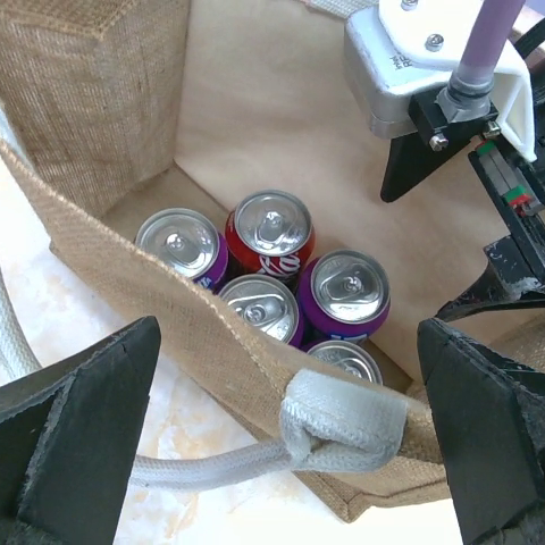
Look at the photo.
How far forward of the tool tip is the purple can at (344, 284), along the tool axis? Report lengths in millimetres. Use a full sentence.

Ignoring sideways offset, the purple can at (344, 284) is ahead of the fingertips along the gripper's pointing direction by 101 millimetres.

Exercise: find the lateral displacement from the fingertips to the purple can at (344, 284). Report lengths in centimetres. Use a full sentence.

Seen from the wrist camera, the purple can at (344, 284) is offset from the fingertips by 3.6 centimetres to the right.

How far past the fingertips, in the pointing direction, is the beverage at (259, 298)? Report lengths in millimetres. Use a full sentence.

The forward offset of the beverage at (259, 298) from the gripper's fingertips along the approach axis is 85 millimetres.

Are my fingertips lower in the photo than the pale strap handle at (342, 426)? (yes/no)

No.

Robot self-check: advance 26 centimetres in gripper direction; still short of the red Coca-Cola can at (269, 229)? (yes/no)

no

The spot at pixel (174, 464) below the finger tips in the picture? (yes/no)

Yes.

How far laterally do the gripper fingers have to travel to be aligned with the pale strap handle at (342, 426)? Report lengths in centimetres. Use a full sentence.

The arm's lateral step to align the jaws with the pale strap handle at (342, 426) is 1.4 centimetres to the right.

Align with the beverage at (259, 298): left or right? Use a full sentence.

The beverage at (259, 298) is positioned to the gripper's left.

